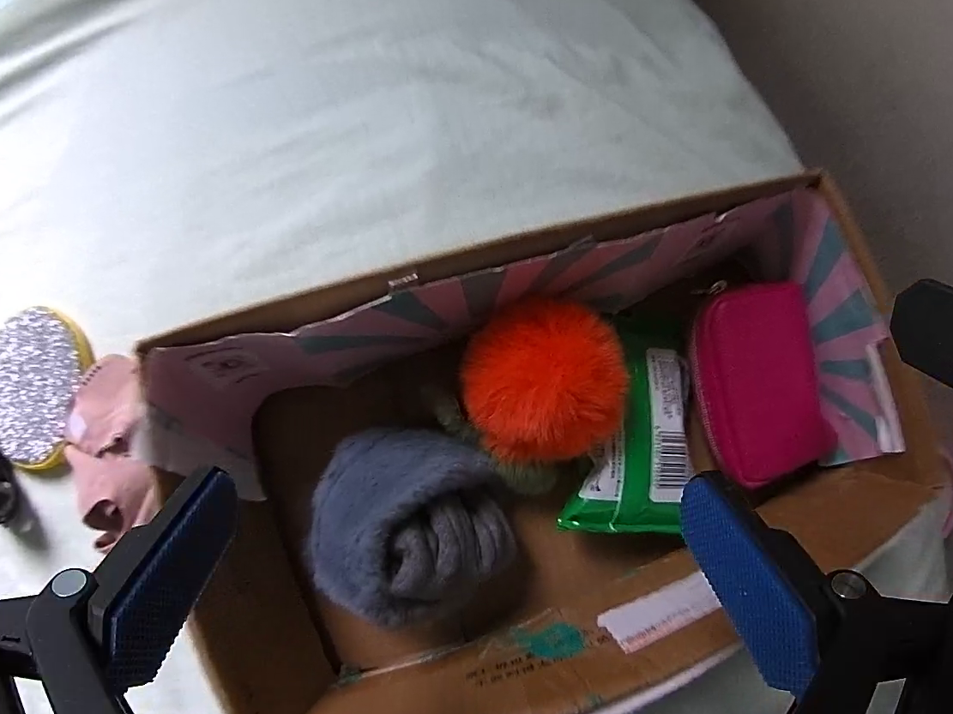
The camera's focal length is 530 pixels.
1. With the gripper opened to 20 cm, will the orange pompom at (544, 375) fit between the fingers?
yep
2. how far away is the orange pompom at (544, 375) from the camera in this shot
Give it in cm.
20.2 cm
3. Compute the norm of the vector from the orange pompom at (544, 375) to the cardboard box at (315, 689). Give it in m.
0.181 m
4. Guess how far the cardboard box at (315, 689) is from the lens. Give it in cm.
19.9 cm
